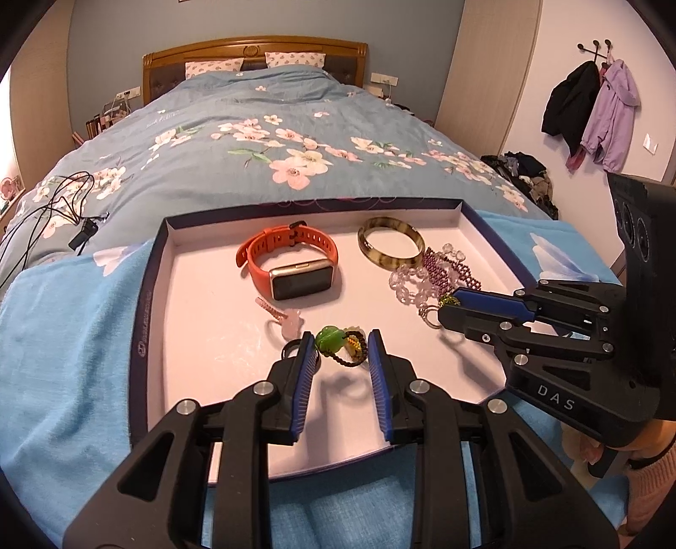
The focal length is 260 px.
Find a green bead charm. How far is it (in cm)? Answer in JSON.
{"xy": [329, 340], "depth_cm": 12.0}
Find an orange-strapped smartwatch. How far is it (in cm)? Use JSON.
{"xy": [311, 277], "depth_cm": 16.8}
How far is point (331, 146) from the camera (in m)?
0.621
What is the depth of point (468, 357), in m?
0.161
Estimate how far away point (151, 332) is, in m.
0.125
